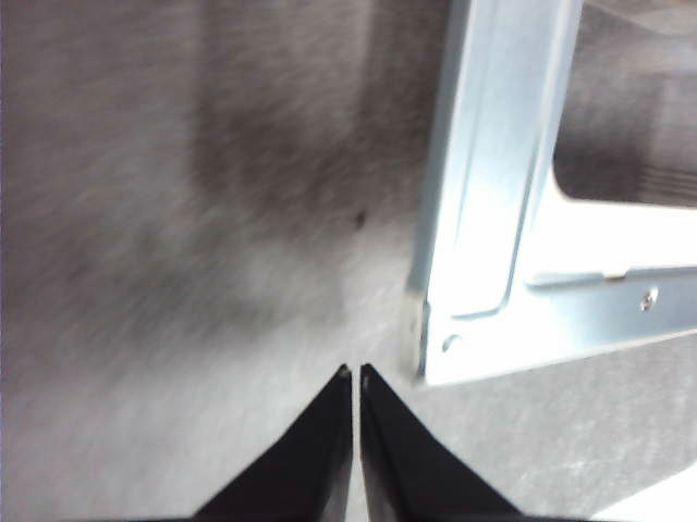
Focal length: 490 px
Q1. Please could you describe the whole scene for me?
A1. A shiny, pale metal frame with a rounded inner corner takes up the right side of the view. The left side is a blotchy grey-brown surface that looks somewhat blurry. Two black tips point upward from the bottom edge.

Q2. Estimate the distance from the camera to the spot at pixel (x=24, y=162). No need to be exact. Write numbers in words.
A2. Ten centimetres

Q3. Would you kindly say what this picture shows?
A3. It shows the corner of a silvery metal frame against a mottled grey surface, with two dark pointed tips in front.

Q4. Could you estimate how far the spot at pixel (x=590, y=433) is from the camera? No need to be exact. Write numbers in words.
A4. Twenty-four centimetres

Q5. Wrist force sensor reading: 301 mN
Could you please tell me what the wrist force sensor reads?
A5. It reads 301 mN.

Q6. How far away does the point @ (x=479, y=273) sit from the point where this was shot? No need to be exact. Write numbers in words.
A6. Eleven centimetres

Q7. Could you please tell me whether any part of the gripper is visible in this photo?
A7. Yes, its tips can be seen at the bottom edge.

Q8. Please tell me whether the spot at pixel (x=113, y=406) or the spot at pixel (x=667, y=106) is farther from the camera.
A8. The spot at pixel (x=667, y=106)

